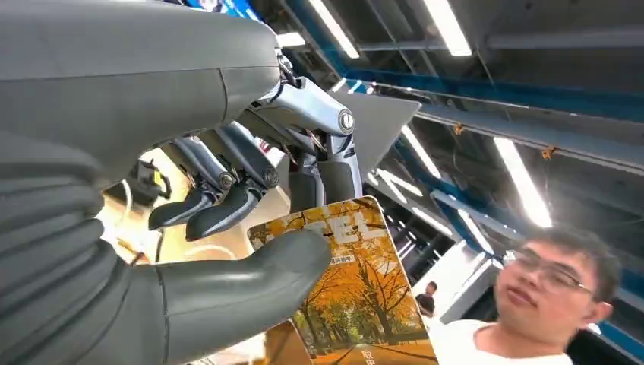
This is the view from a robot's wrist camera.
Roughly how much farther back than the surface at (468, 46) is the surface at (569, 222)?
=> 3.5 feet
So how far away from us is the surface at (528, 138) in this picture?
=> 8.2 feet
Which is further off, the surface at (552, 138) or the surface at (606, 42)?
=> the surface at (552, 138)
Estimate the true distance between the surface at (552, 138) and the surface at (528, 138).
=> 0.5 feet
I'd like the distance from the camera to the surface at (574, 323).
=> 1.8 feet
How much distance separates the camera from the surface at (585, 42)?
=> 6.3 feet
